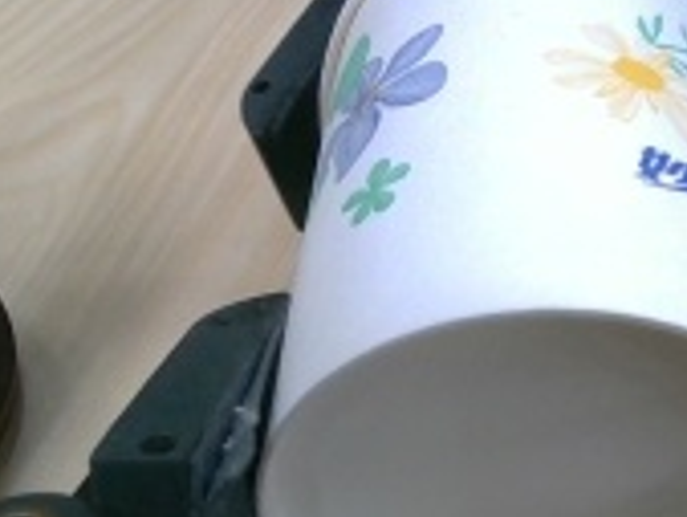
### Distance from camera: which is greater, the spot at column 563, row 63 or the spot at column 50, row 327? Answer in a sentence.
The spot at column 50, row 327 is further.

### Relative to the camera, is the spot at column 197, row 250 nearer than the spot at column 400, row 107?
No

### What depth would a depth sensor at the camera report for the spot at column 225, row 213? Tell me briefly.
30.7 cm from the camera.

